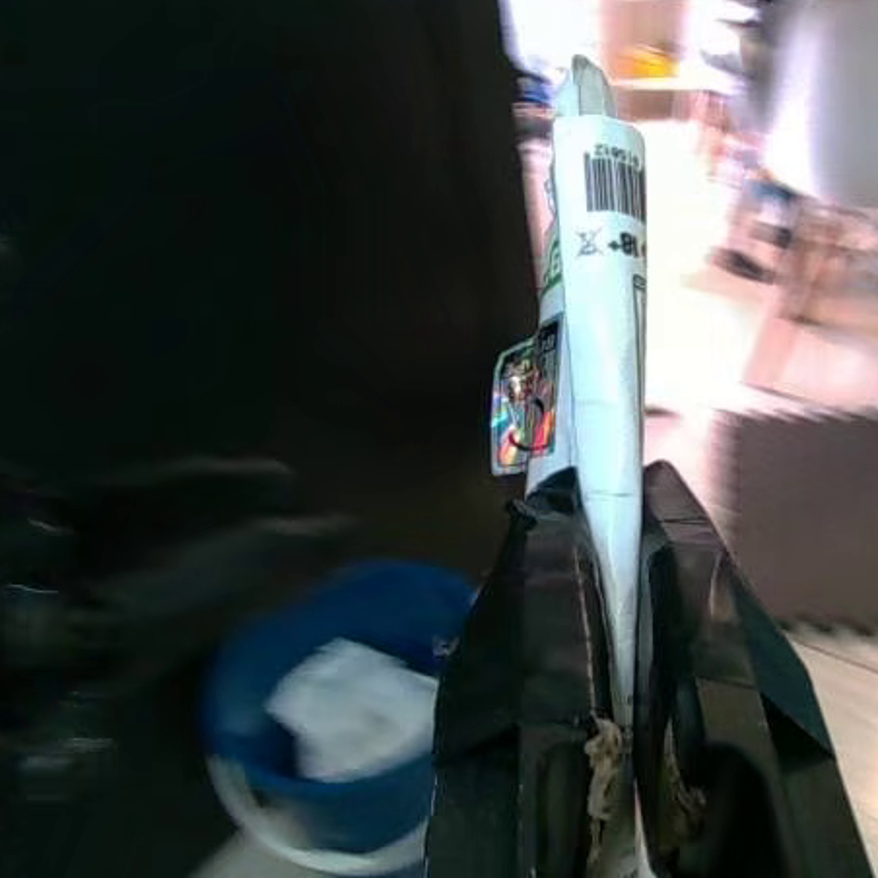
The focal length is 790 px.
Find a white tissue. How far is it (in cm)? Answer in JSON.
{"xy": [358, 711], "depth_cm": 91.5}
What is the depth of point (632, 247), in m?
0.123
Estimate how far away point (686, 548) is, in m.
0.080
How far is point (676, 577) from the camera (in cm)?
7.6
